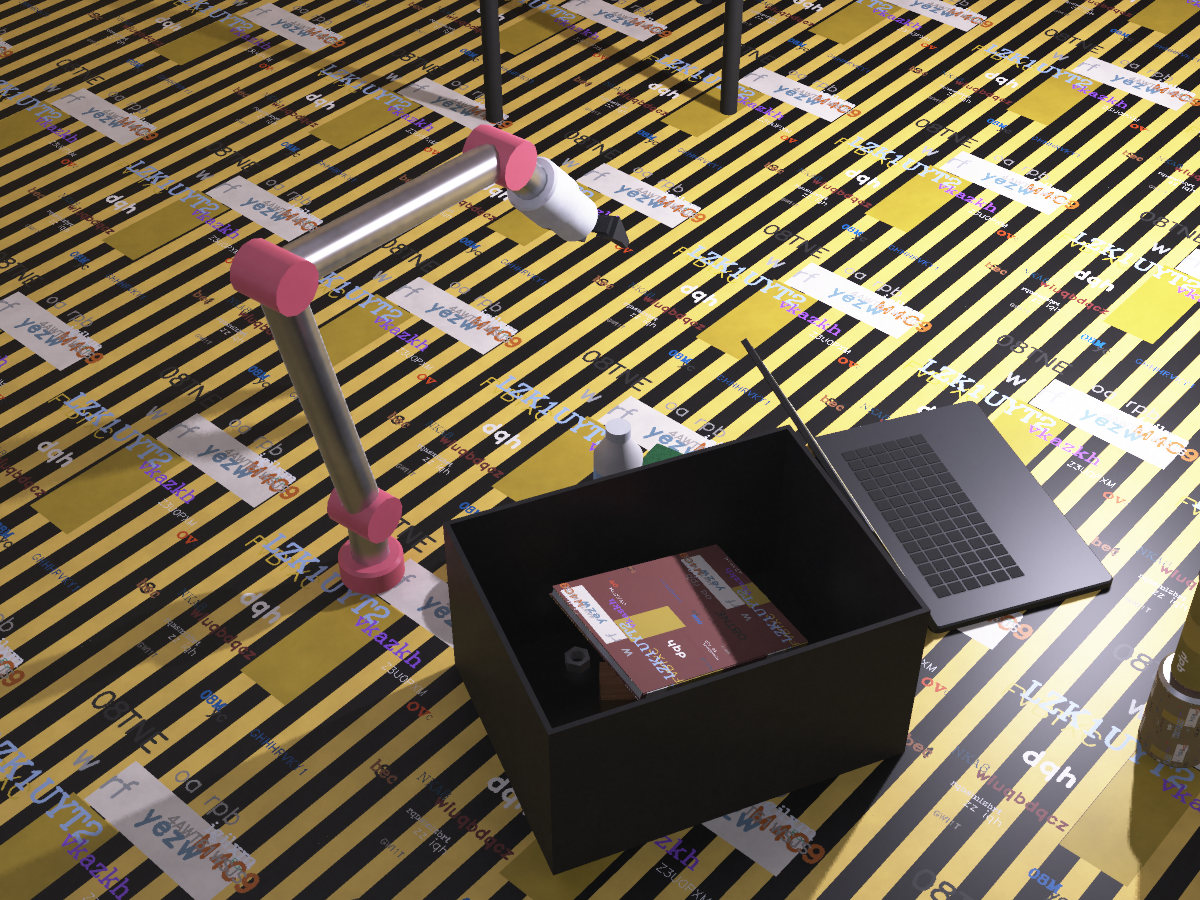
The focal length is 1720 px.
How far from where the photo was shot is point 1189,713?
1748 millimetres

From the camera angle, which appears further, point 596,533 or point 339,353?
point 339,353

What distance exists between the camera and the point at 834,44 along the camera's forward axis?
9.723 feet

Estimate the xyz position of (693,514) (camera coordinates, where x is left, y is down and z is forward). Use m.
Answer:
(-0.104, 0.071, 1.908)

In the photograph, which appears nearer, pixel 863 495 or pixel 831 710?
pixel 831 710

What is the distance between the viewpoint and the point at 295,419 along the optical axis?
7.314 ft

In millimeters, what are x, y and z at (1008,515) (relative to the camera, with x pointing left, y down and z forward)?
(-493, 79, 2077)

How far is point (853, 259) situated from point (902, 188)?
0.684 feet

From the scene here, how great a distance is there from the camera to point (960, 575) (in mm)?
2001

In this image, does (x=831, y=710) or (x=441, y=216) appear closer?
(x=831, y=710)

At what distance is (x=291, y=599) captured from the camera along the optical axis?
1.99 m

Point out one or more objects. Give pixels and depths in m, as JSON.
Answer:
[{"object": "book", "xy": [676, 620], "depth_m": 1.788}, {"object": "nut", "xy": [577, 655], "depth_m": 1.917}]

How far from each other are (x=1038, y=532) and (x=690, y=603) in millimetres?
494

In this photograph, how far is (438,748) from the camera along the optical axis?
1830 millimetres

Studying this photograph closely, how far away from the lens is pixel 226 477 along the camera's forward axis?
7.044 feet

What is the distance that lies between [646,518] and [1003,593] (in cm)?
43.4

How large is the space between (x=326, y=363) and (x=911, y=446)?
2.611 feet

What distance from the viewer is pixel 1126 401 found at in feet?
7.39
